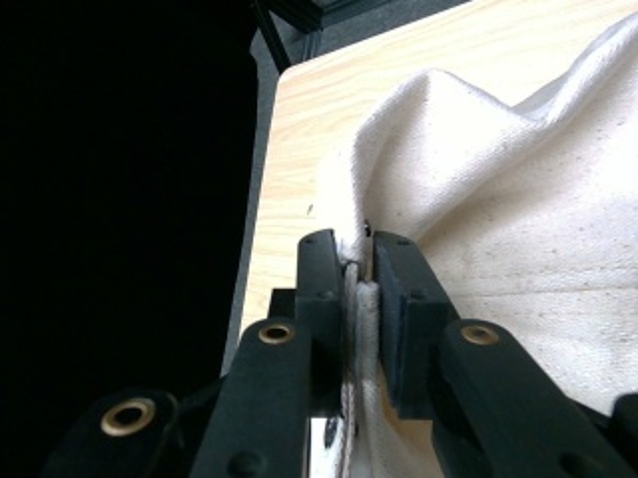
Can you estimate how far the surface at 405,56 is from the surface at 192,325, in centimeters? Just the number.
66.2
Camera distance of the surface at 264,331, in centimeters? Just the number.
7.2
Estimate how far the surface at 371,311 lies from the surface at 365,359 in the physical scene. Measure in centimeters. Just the number.
1.0
Using depth, how far is the surface at 264,331 from the surface at 80,273, in centimeters? Just the number.
78.3
Depth of the surface at 192,325 from the viewer, in centimeters? Just the number.
89.1
What's the distance from my viewpoint to the surface at 172,238, in centimeters? Just the number.
86.2
